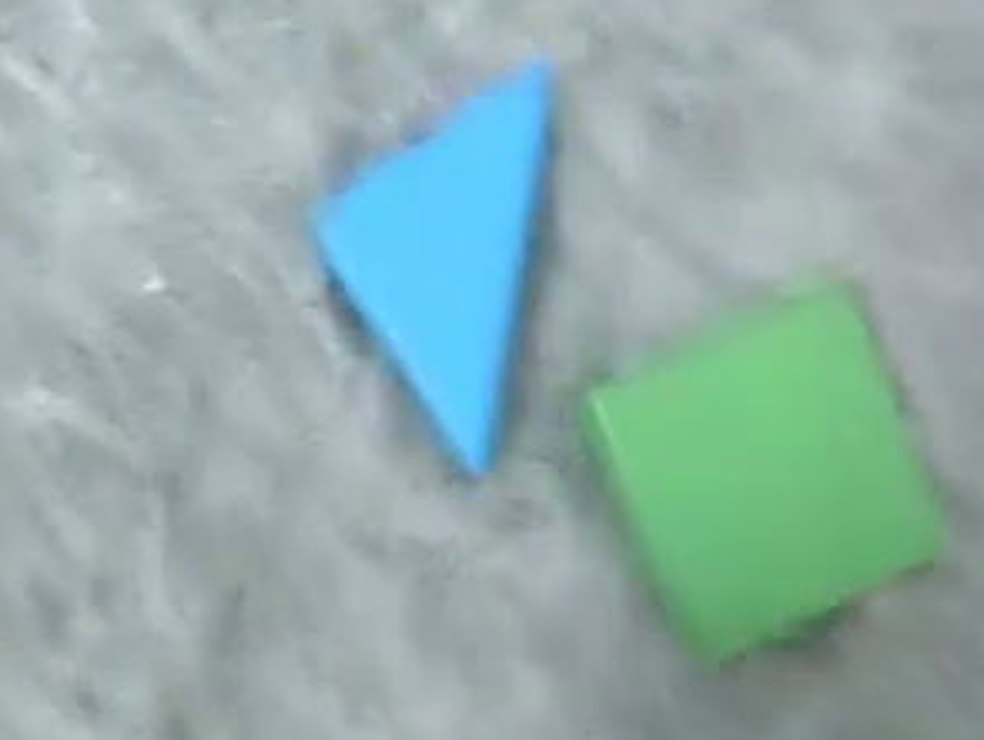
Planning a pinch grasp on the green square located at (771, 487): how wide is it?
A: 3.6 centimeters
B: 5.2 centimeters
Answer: A
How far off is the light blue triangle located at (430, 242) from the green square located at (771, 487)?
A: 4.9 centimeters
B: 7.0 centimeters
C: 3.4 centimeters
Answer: A
